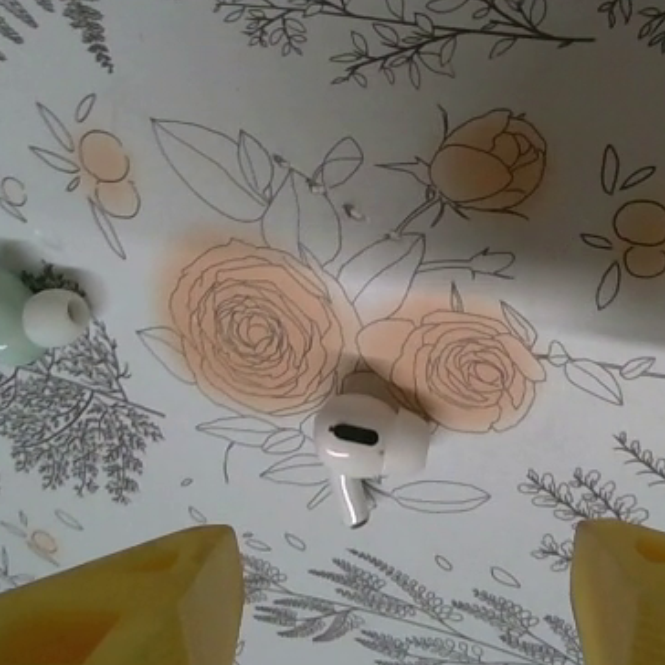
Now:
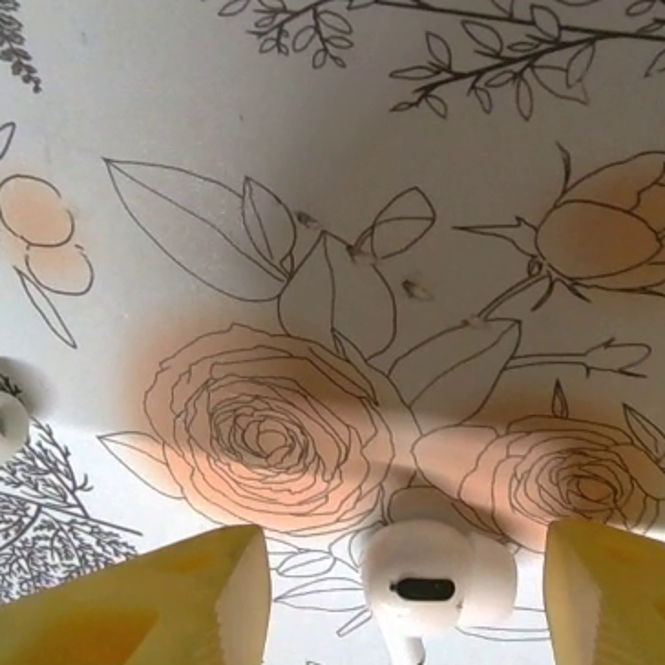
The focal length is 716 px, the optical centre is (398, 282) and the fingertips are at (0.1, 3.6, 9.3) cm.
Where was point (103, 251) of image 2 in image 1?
[147, 185]
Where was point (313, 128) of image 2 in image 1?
[283, 96]
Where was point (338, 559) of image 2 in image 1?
[307, 437]
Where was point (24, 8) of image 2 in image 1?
[106, 18]
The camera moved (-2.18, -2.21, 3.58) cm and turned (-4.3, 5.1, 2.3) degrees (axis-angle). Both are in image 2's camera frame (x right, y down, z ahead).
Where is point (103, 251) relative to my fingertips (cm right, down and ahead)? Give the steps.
Match in image 1: (147, 185)
Lens distortion: small
Without the rotation = (147, 185) rotated by (4.3, -5.1, -2.3) degrees = (64, 137)
Parallax in y = 137 - 251 = -114 px
Pixels from centre = 137 - 282 = -145 px
Depth = (focal length * move down - pixels from centre * move ahead) / parallax = (716 * (-2.21) - (-145) * 3.58) / (-114) = (-1582.36 - (-519.1)) / (-114) = -1063.26 / (-114) = 9.3 cm
Right of the camera = (x - centre x) * depth / focal length = (103 - 398) * 9.3 / 716 = -3.8 cm
Down from the camera = (y - centre y) * depth / focal length = (251 - 282) * 9.3 / 716 = -0.4 cm
From the fingertips = (right, down, depth) - fingertips = (-3.8, -0.4, 9.3) - (0.1, 3.6, 9.3) = (-3.9, -4.0, 0.0) cm
Would closing now pinch that exact spot? no
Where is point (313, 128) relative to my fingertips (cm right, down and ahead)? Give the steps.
Match in image 1: (283, 96)
Lens distortion: small
Without the rotation = (283, 96) rotated by (4.3, -5.1, -2.3) degrees = (204, 39)
Parallax in x = 204 - 313 = -109 px
Pixels from centre = 204 - 398 = -194 px
Depth = (focal length * move right - pixels from centre * move ahead) / parallax = (716 * (-2.18) - (-194) * 3.58) / (-109) = (-1560.88 - (-694.52)) / (-109) = -866.36 / (-109) = 7.9 cm
Right of the camera = (x - centre x) * depth / focal length = (313 - 398) * 7.9 / 716 = -0.9 cm
Down from the camera = (y - centre y) * depth / focal length = (128 - 282) * 7.9 / 716 = -1.7 cm
From the fingertips = (right, down, depth) - fingertips = (-0.9, -1.7, 7.9) - (0.1, 3.6, 9.3) = (-1.0, -5.3, -1.4) cm
Would closing now pinch that exact spot? no
